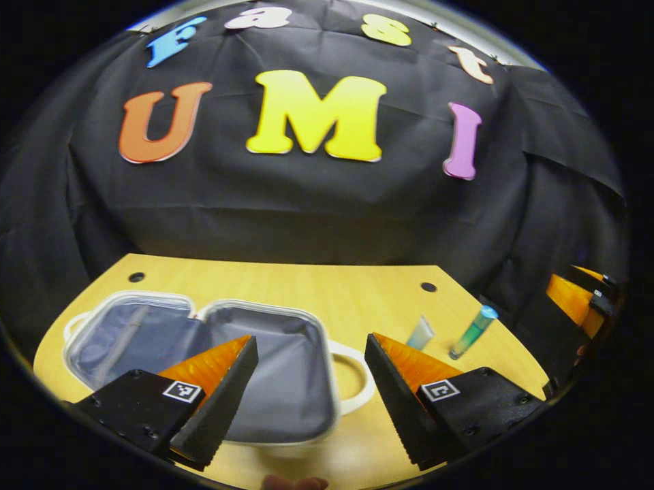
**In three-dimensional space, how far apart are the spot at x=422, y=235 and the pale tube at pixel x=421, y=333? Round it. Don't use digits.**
Forty-five centimetres

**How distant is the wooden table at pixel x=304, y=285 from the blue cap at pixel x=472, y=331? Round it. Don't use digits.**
Thirty-nine centimetres

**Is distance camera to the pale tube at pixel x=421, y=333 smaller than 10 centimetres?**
No

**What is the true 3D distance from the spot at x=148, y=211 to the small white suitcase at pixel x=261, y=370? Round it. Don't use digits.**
Fifty-five centimetres

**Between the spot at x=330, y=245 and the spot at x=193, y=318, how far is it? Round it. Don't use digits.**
Forty-two centimetres

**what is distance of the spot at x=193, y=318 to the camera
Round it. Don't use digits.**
Twenty-six centimetres

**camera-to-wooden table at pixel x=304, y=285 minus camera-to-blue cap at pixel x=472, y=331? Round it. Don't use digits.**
Twenty-three centimetres

